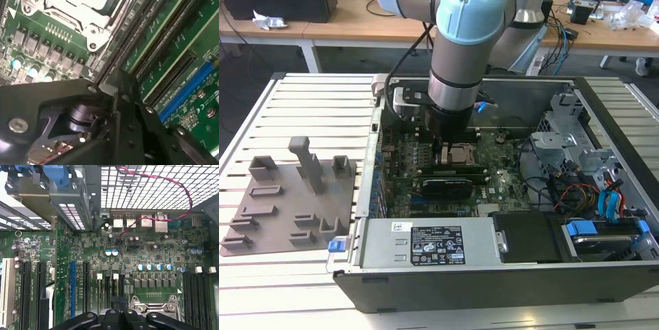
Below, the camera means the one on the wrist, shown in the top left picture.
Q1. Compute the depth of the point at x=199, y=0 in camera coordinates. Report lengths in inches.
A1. 6.0 inches.

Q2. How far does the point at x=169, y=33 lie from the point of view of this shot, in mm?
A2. 165 millimetres.

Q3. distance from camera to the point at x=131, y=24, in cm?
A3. 16.5 centimetres.

